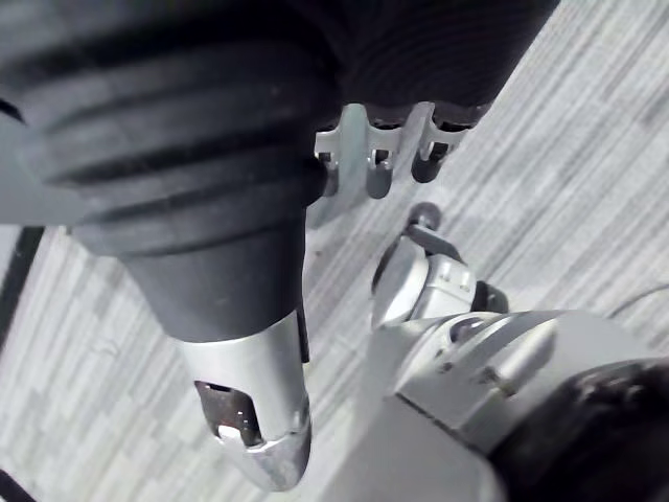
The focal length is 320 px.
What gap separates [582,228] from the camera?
49.6 cm

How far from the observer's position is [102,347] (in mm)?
767

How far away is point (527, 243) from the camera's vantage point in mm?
515

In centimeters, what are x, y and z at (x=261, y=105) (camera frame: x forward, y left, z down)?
(4.9, 1.0, -2.4)

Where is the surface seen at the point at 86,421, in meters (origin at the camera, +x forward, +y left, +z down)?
(0.813, 0.620, 0.411)

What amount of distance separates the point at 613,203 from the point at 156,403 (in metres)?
0.976

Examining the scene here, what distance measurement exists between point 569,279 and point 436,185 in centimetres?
25.8

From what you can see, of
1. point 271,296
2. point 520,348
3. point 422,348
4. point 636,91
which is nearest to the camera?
point 271,296

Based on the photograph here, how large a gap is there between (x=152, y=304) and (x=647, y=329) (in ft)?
2.275

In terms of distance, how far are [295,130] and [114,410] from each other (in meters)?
0.976

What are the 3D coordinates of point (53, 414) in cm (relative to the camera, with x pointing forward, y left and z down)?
(84.2, 73.2, 40.8)

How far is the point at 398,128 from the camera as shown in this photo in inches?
5.99

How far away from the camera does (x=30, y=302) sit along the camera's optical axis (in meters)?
0.808

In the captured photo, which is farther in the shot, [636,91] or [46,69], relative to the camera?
[636,91]

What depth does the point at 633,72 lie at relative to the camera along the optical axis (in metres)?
0.452

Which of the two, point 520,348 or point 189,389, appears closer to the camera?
point 520,348

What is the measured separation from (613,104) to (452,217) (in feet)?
0.901

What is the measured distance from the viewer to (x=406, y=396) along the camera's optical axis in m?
0.138

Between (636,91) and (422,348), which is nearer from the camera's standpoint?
(422,348)

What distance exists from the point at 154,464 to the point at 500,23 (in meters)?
1.004

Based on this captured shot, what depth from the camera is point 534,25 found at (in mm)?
68

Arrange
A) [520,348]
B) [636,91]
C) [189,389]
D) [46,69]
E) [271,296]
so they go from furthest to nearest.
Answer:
1. [189,389]
2. [636,91]
3. [520,348]
4. [271,296]
5. [46,69]

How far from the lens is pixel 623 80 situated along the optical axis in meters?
0.457
